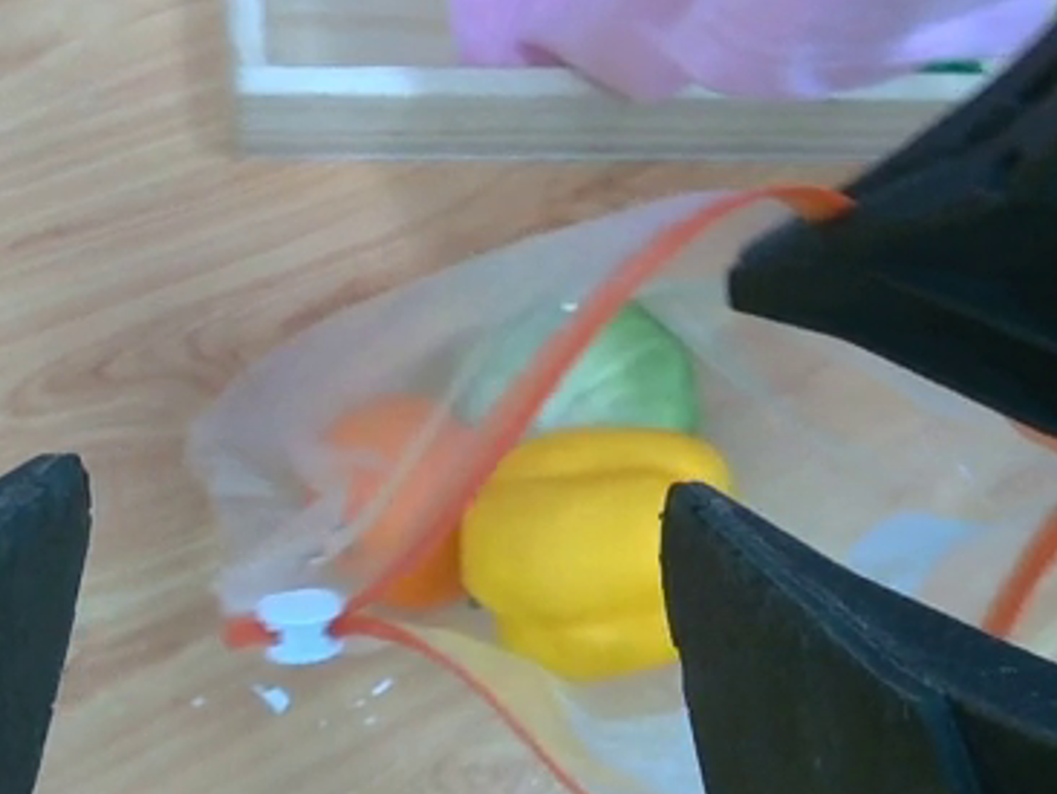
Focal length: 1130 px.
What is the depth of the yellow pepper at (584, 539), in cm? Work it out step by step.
Actual size: about 7.7 cm
Endpoints: (543, 666), (621, 427)
Size in pixels = sqrt((621 - 543)^2 + (666 - 427)^2) = 251 px
Distance = focal length * actual size / size in pixels = 1130 * 7.7 / 251 = 34.7 cm
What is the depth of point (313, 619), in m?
0.207
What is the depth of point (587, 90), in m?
0.494
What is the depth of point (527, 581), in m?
0.335
